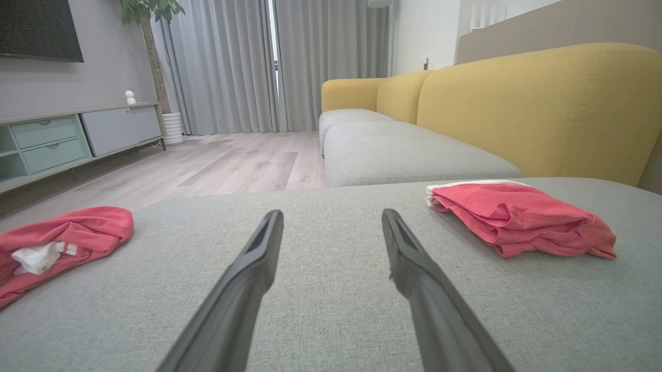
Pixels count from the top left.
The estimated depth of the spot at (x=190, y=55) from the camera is 335.5 centimetres.
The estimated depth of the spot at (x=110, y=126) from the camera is 197.0 centimetres.
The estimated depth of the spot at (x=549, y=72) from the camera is 68.7 centimetres.
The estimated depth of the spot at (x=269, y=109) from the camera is 365.0 centimetres.
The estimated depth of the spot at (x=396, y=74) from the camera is 309.5 centimetres.
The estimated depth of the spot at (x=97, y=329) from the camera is 21.2 centimetres.
